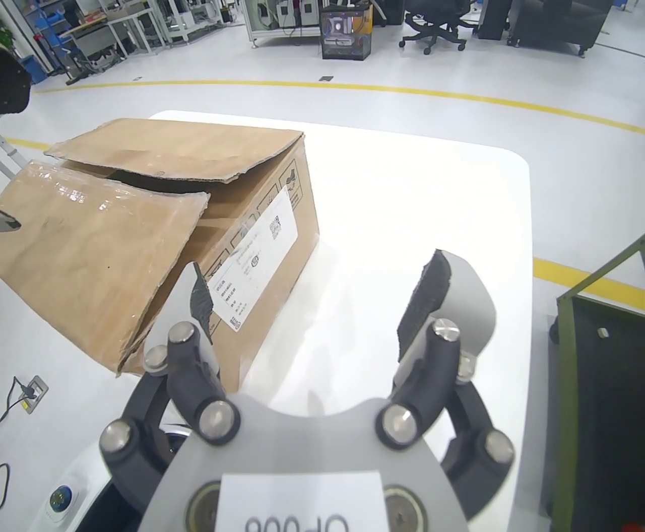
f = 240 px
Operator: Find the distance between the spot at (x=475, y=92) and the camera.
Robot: 1755 mm from the camera.
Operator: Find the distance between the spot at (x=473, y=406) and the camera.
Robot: 75 mm from the camera.
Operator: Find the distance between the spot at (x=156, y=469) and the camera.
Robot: 62 mm from the camera.
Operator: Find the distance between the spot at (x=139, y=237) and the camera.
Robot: 175 mm from the camera.
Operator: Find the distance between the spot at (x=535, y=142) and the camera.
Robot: 1374 mm from the camera.
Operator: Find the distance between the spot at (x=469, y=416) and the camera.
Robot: 73 mm from the camera.
